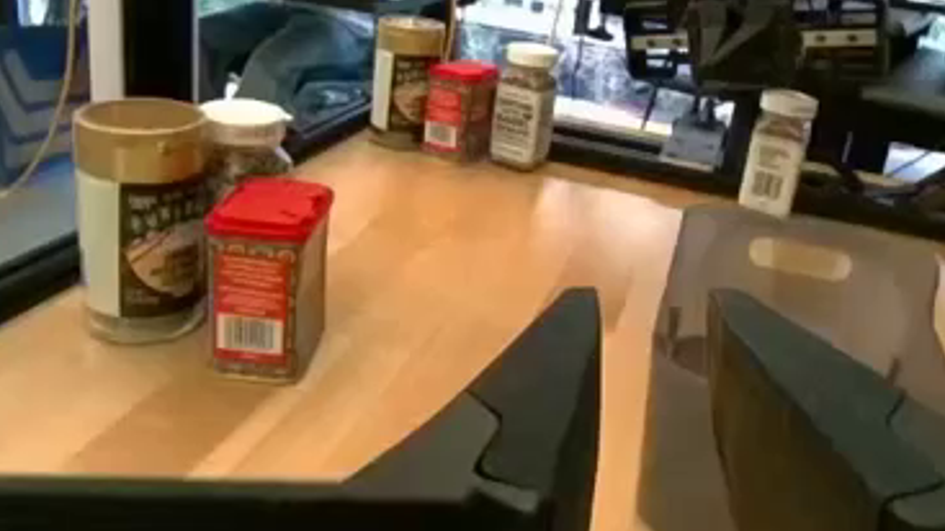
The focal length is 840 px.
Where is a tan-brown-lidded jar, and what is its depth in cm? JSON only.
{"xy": [140, 135], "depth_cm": 37.7}
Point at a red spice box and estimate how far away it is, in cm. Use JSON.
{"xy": [266, 225], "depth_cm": 38.0}
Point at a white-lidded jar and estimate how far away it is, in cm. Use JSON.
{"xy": [781, 135], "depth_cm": 66.3}
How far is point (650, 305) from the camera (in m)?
0.528
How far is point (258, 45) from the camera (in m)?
2.641
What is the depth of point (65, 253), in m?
0.456
